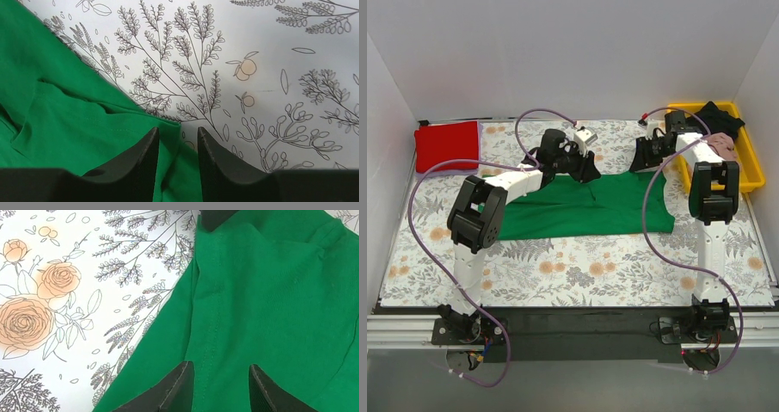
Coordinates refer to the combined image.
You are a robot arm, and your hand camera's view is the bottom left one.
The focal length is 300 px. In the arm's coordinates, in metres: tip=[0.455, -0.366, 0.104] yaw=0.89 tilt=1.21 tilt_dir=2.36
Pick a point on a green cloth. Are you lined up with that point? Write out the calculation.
Green cloth: pixel (303, 300)
Going straight down, the gripper lands at: (193, 389)
Offset right in the image ≈ 0.093 m
Offset up in the image ≈ 0.078 m
Image right, in the arm's axes = (cos(yaw), sin(yaw)) = (cos(0.89), sin(0.89)) = (0.629, 0.777)
Image up, in the arm's axes = (-sin(yaw), cos(yaw)) = (-0.777, 0.629)
Move = offset right × image right + offset up × image up = 0.093 × (0.629, 0.777) + 0.078 × (-0.777, 0.629) = (-0.002, 0.121) m
Target = tip + move = (0.455, -0.366) + (-0.002, 0.121) = (0.453, -0.245) m
Length of the move = √((-0.002)² + 0.121²) = 0.121 m
Lined up (within 0.02 m)? 0.121 ≥ 0.02, so no
